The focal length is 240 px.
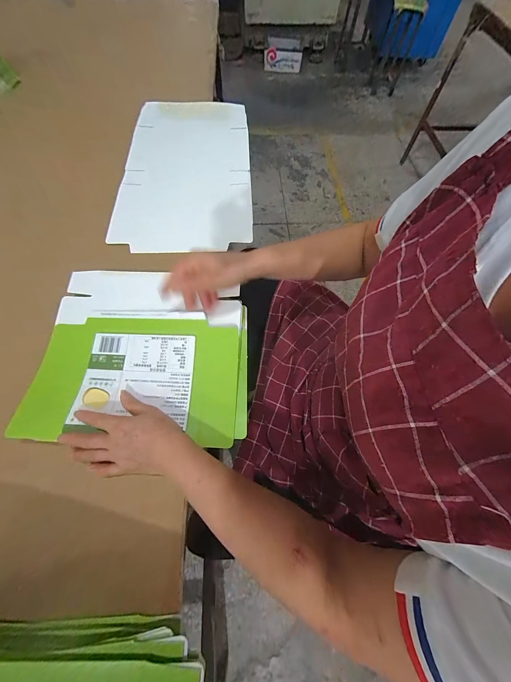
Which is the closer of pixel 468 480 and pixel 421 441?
pixel 468 480

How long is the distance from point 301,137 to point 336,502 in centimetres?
223.1

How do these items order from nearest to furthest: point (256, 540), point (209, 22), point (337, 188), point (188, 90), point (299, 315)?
1. point (256, 540)
2. point (299, 315)
3. point (209, 22)
4. point (188, 90)
5. point (337, 188)

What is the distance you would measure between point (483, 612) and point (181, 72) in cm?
176.5

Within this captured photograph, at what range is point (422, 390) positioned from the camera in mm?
150

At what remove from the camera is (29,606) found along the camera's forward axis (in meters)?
0.261

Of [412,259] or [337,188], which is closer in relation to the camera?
[412,259]

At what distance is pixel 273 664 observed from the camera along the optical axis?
711 millimetres

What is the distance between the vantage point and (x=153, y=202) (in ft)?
1.755

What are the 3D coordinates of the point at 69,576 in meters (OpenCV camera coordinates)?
(-0.214, 0.271, 0.280)

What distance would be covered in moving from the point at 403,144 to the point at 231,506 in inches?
97.87

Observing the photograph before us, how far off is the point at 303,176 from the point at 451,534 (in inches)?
76.85

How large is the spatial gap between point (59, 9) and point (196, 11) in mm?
483

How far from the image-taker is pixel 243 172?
570 mm

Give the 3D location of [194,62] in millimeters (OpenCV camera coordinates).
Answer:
(-272, -1244, 1088)

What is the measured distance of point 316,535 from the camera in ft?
0.784

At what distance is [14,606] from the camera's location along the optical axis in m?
0.260

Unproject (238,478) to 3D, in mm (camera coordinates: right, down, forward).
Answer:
(-20, 155, 275)

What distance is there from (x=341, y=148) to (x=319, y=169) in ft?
0.933

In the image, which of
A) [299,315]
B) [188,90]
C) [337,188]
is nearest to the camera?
[299,315]

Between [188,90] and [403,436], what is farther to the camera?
[188,90]

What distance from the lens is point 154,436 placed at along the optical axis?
29.5cm

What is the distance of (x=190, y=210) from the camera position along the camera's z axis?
21.12 inches
